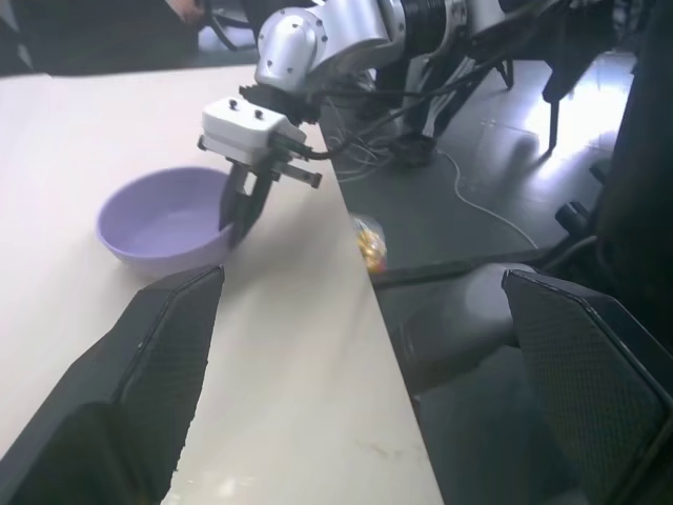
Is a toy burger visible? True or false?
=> False
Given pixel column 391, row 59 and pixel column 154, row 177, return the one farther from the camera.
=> Pixel column 154, row 177
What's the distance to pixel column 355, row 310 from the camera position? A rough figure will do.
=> Approximately 15 inches
